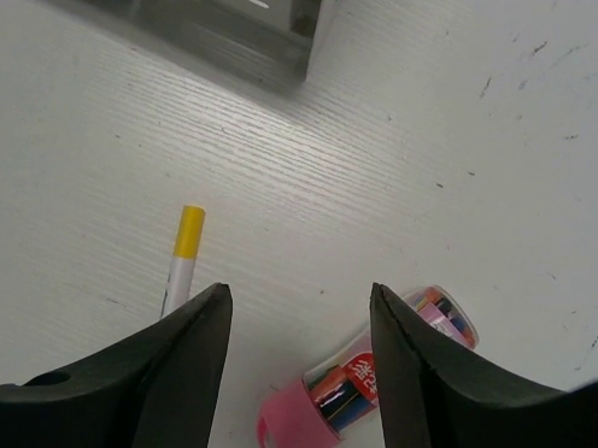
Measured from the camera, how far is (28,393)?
0.217 feet

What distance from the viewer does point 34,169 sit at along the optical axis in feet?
0.924

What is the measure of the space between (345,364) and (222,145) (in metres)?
0.146

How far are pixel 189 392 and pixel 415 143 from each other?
228 millimetres

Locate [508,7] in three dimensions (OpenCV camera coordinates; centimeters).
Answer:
(13.3, -13.8, 29.8)

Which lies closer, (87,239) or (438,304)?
(438,304)

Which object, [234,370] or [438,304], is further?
[234,370]

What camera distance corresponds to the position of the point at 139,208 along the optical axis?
28.4cm

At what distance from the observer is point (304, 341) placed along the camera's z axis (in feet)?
0.936

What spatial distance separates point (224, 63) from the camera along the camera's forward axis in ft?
0.947

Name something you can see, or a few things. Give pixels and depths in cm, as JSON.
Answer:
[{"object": "stubby pink cylinder", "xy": [350, 398], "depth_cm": 24.6}]

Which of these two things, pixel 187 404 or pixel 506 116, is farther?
pixel 506 116

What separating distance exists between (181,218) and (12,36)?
14.3 cm

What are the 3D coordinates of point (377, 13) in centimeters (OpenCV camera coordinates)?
(4.9, -13.0, 29.4)

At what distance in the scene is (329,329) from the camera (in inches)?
11.27

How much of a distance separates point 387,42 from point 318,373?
0.669 feet

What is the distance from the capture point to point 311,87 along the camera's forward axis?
0.953 feet

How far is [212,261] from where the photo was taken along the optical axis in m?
0.285
